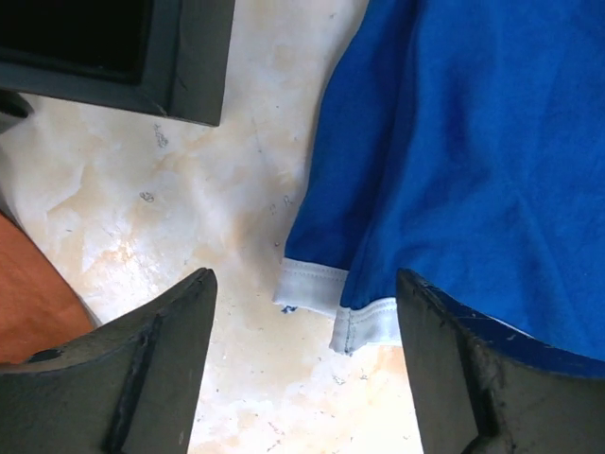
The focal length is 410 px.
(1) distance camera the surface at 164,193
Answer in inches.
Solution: about 6.7 in
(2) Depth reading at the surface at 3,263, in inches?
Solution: about 6.6 in
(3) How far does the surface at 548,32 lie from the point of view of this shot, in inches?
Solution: about 6.1 in
